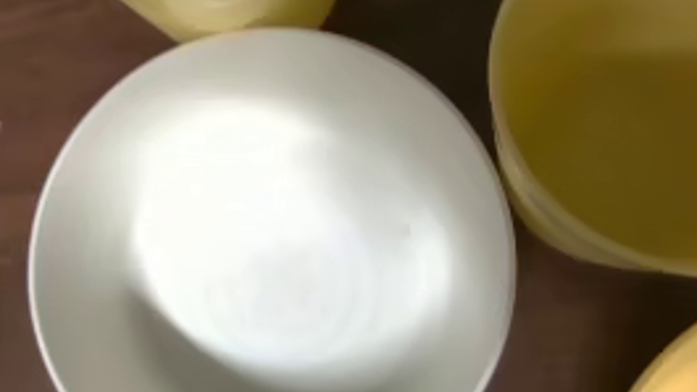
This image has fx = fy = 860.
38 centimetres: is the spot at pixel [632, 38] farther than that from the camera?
no
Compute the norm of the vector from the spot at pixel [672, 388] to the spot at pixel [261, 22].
13.4 centimetres
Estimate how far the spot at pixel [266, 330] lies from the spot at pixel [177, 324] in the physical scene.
2.7 centimetres
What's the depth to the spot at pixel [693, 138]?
24.4 centimetres
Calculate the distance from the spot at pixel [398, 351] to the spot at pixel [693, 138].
9.3 centimetres
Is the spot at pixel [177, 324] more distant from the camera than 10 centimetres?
yes
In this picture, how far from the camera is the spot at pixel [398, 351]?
24.2 centimetres
